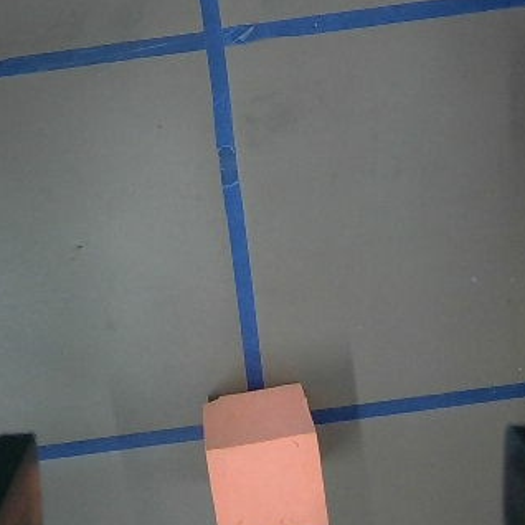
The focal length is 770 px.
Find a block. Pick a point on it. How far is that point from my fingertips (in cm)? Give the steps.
Where the fingertips would meet: at (266, 446), depth ≈ 16.0 cm
Block: at (263, 449), depth ≈ 42.0 cm
Ahead = object depth − fingertip depth = 42.0 − 16.0 = 26.0 cm
Right of the fingertips ≈ 1.7 cm
Down from the fingertips ≈ 9.5 cm
Distance = √(ahead² + right² + down²) = √(26.0² + 1.7² + 9.5²) = 27.7 cm
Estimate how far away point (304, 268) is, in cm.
45.8
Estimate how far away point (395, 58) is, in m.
0.433
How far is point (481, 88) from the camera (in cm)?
43.8
